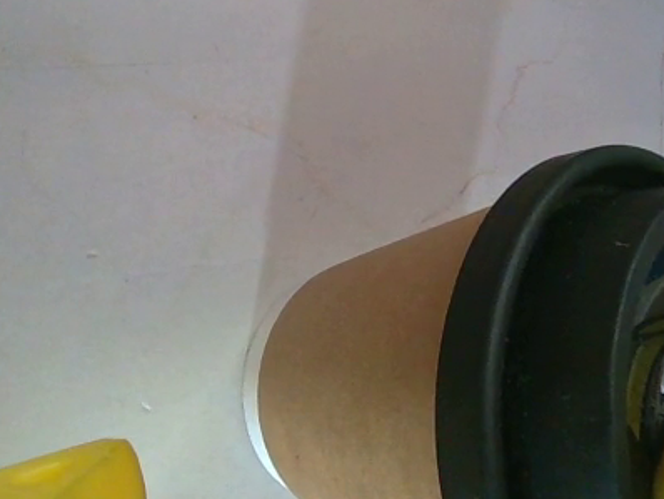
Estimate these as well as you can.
Query: Please tell me the depth of the black lid seen at (553, 398) as seen from the camera. In centimeters, please. A rough figure will do.
Result: 8 cm
Query: what is distance of the cup wall seen at (371, 398) to the camera
In centimeters, please. A rough figure will do.
Result: 11 cm
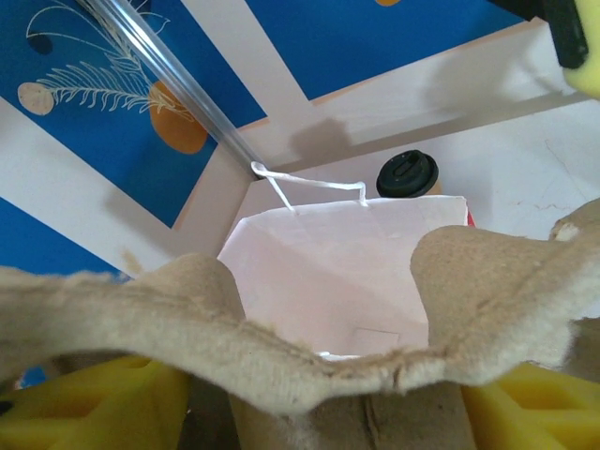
Query: Please tell me the depth of the takeout coffee seen at (408, 174) as seen from the camera. In centimeters, please. A rough figure will do.
Result: 51 cm
Query: what is distance of the surface at (369, 81) to the camera
In centimeters, please. A rough figure will do.
Result: 69 cm
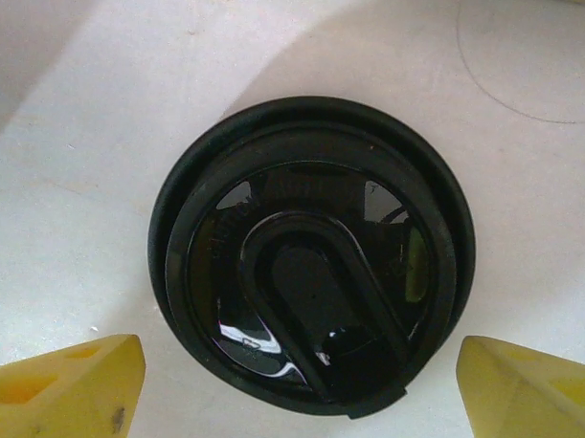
Query: Please tell me the depth of the flat round black lid seen at (312, 253) as seen from the camera. In centimeters, please. A rough figure will do.
Result: 9 cm
Query: what is distance of the surface at (497, 127) to the camera
In centimeters, please. A rough figure will do.
Result: 10 cm
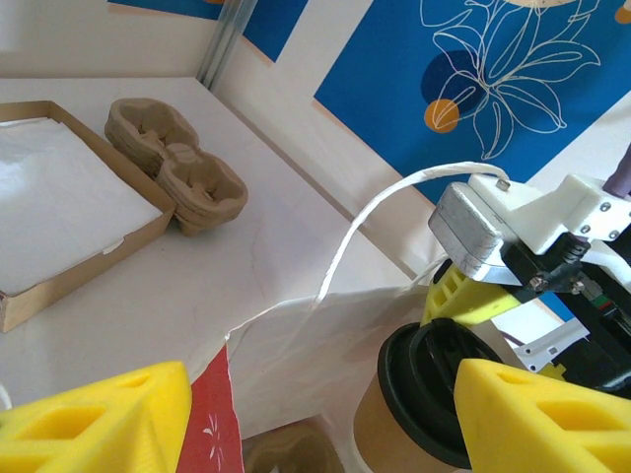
Query: Please tell me the depth of the surface at (78, 241) as seen from the camera. In centimeters, please. A rough figure will do.
Result: 41 cm
Query: what is distance of the surface at (32, 37) to the camera
In centimeters, please. A rough figure will do.
Result: 54 cm
